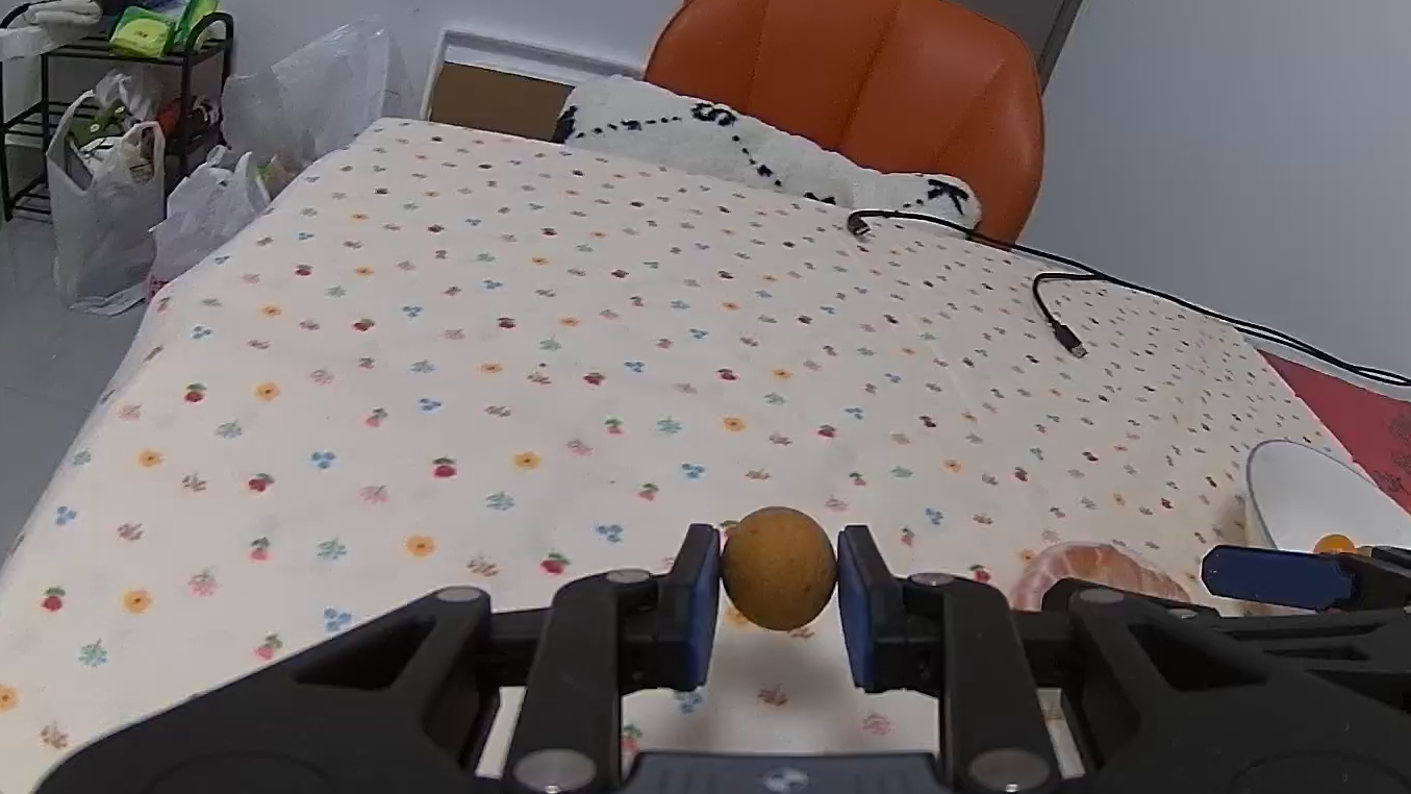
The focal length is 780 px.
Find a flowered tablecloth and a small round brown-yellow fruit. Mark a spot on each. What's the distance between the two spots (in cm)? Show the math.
Flowered tablecloth: pixel (477, 341), depth ≈ 26.4 cm
Small round brown-yellow fruit: pixel (777, 563), depth ≈ 14.5 cm
Gap in the image plane ≈ 11.8 cm
Depth gap = 26.4 - 14.5 = 11.9 cm
Straight-line distance = sqrt(gap in the image plane^2 + depth gap^2) = sqrt(11.8^2 + 11.9^2) = 16.8 cm
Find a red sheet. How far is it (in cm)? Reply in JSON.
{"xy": [1363, 415], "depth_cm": 59.6}
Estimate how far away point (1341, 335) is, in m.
0.923
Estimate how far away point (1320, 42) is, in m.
0.972
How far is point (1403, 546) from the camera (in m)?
0.323
